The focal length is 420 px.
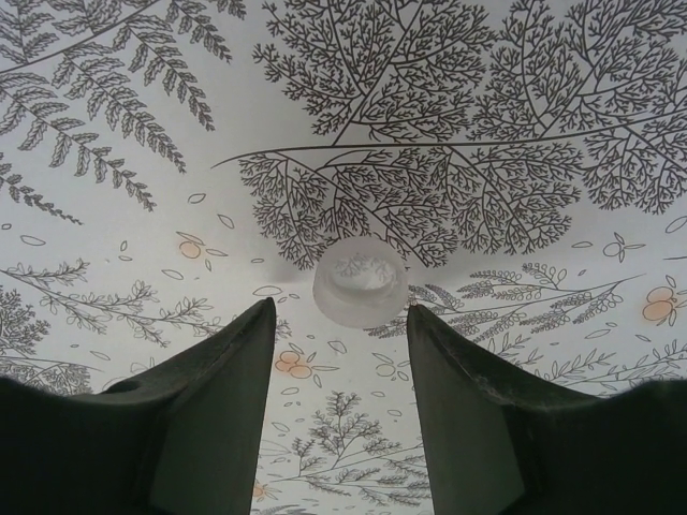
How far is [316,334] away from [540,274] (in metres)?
0.09

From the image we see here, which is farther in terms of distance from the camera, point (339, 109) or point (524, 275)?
point (524, 275)

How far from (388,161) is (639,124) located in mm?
73

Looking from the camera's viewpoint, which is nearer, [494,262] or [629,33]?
[629,33]

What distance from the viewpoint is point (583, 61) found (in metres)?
0.11

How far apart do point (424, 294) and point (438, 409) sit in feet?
0.21

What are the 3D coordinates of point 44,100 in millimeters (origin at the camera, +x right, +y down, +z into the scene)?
(-90, -47, 125)

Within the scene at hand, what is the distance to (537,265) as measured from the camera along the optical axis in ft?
0.49

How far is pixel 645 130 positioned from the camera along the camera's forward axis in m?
0.12

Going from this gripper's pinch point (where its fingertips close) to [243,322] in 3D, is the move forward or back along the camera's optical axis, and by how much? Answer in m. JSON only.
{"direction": "back", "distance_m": 0.031}

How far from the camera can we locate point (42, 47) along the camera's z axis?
0.12m

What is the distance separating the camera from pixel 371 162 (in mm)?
132

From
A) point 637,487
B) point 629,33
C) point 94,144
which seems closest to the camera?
point 637,487

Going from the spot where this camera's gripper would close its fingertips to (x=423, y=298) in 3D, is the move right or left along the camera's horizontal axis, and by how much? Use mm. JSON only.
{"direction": "right", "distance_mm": 31}

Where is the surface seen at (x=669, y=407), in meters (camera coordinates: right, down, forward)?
(0.026, 0.012, 0.034)

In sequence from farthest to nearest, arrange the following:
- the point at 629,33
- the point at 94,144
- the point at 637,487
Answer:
1. the point at 94,144
2. the point at 629,33
3. the point at 637,487

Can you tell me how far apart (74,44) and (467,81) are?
11.0cm

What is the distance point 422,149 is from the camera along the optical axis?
0.13 meters

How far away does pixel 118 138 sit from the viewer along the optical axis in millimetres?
131

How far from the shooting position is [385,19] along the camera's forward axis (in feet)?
0.36

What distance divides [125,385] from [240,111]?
8.3 cm

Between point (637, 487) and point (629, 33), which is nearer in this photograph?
point (637, 487)

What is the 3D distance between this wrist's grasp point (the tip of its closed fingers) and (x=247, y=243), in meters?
0.04

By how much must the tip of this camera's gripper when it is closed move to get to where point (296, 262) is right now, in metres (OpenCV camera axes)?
(-0.016, -0.017, 0.004)

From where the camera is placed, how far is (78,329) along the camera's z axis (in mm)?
178

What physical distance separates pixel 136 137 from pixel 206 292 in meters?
0.06

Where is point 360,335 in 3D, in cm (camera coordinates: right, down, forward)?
(0.6, 3.2, 17.1)
